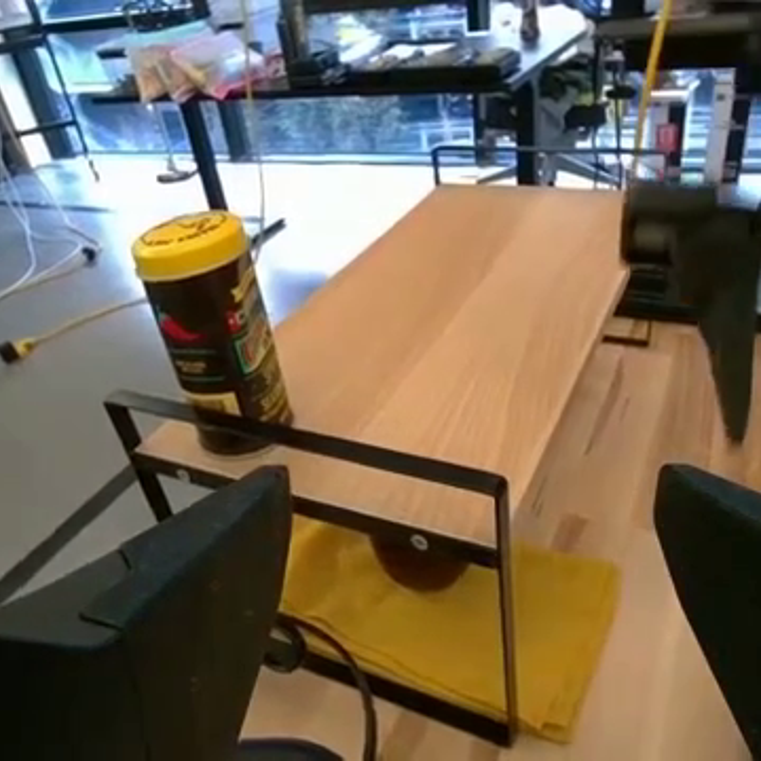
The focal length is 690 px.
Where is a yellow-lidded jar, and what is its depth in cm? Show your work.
Location: (193, 263)
Edges: (182, 216), (233, 412)
Size in pixels = sqrt((233 - 182)^2 + (412 - 216)^2) = 203 px
Real size ≈ 8.9 cm
Distance = focal length * real size / size in pixels = 690 * 8.9 / 203 = 30.3 cm
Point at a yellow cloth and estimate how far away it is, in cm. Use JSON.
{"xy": [419, 635], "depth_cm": 40.3}
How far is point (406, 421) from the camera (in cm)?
34.4
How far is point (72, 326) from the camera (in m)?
2.55
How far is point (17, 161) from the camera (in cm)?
395.4
